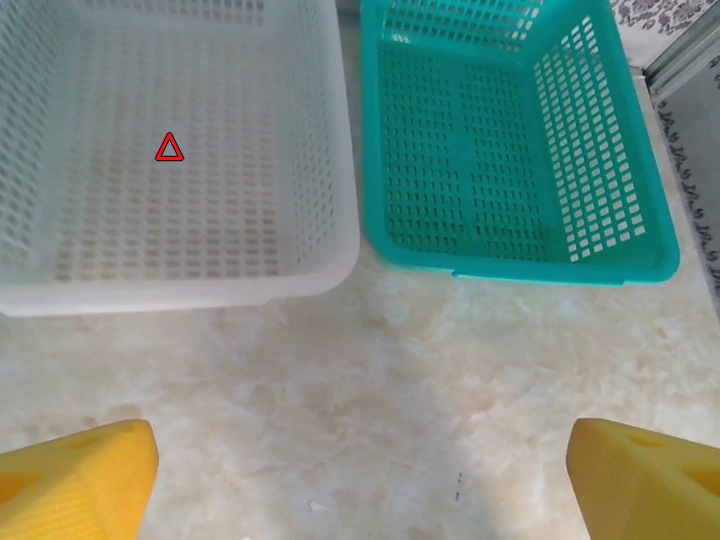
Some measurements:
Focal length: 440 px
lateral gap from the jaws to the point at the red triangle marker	left 17.0 cm
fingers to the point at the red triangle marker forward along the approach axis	33.6 cm
